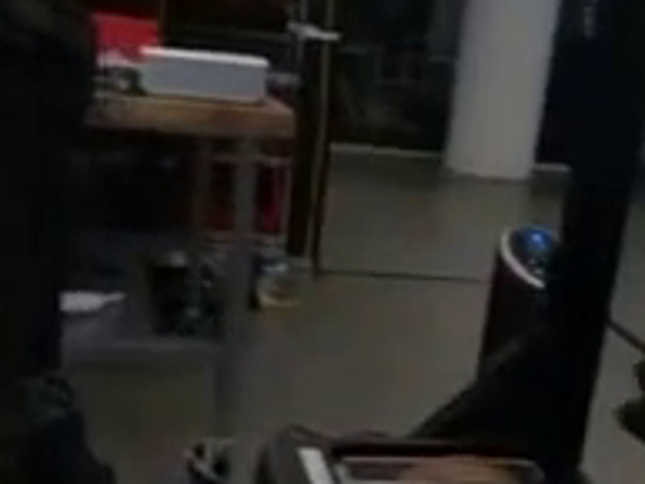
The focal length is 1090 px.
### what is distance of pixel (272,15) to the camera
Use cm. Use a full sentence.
In this image, the depth of pixel (272,15) is roughly 468.5 centimetres.

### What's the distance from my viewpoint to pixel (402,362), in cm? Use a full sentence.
In this image, the depth of pixel (402,362) is roughly 402.1 centimetres.

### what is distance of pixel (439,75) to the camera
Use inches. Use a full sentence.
Along the camera's viewing axis, pixel (439,75) is 240.0 inches out.

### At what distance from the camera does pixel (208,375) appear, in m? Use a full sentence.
Seen from the camera, pixel (208,375) lies at a depth of 3.673 metres.

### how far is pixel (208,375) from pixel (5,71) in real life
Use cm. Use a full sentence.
Measured point to point, pixel (5,71) and pixel (208,375) are 307.6 centimetres apart.

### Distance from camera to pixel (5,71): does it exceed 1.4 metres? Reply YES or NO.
NO

